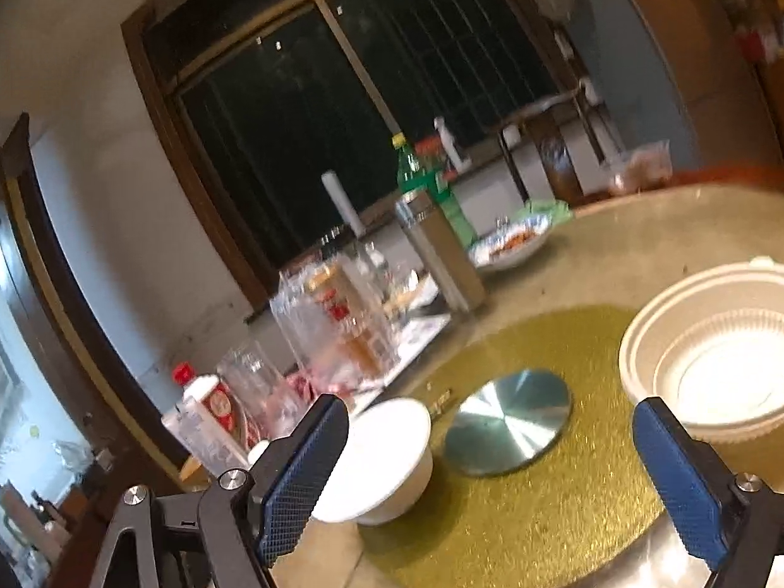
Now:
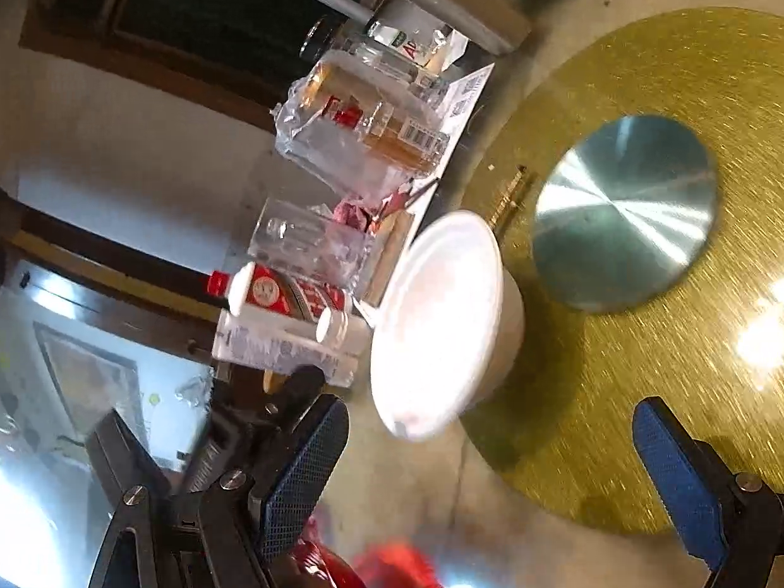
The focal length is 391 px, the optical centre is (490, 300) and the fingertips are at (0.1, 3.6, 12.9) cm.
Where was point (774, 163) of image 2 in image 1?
[607, 403]
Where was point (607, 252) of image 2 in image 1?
[492, 444]
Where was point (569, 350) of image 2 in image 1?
[457, 498]
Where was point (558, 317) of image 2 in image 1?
[452, 479]
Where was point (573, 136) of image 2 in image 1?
[490, 376]
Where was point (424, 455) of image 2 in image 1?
[317, 573]
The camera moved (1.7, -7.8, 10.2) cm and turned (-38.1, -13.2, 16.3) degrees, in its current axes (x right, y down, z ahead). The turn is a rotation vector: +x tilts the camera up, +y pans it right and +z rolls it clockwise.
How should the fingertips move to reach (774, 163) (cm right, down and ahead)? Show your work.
In image 1: (607, 403)
Lens distortion: too large to triangulate
Depth by eye ≈ 13.3 cm
Right of the camera ≈ 12.7 cm
Down from the camera ≈ -6.2 cm
Offset = (right, down, depth) - fingertips = (12.7, -6.2, 13.3) - (0.1, 3.6, 12.9) = (12.6, -9.8, 0.4) cm
Between the fingers? no
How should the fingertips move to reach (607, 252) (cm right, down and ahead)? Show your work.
In image 1: (492, 444)
Lens distortion: too large to triangulate
Depth by eye ≈ 19.2 cm
Right of the camera ≈ 6.0 cm
Down from the camera ≈ -2.5 cm
Offset = (right, down, depth) - fingertips = (6.0, -2.5, 19.2) - (0.1, 3.6, 12.9) = (5.9, -6.1, 6.3) cm
Between the fingers? no
